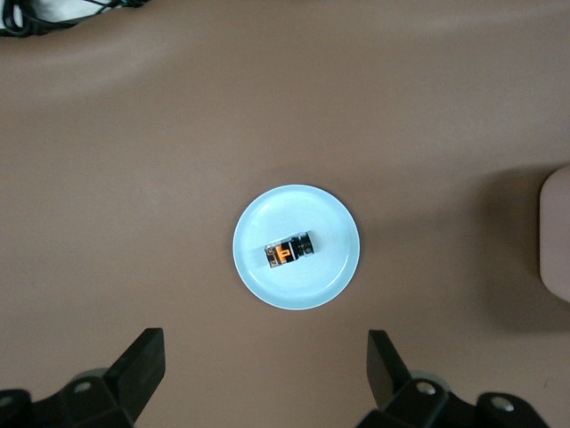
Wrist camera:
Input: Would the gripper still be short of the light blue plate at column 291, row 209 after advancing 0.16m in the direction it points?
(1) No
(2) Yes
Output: 2
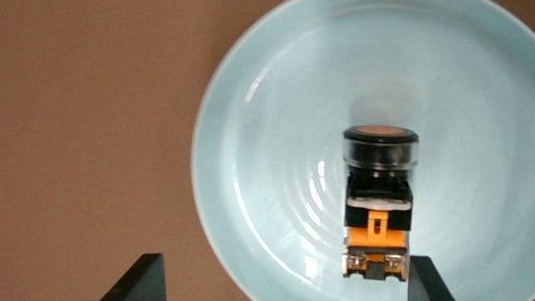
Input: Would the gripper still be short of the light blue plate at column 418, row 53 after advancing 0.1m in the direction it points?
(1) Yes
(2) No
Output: 2
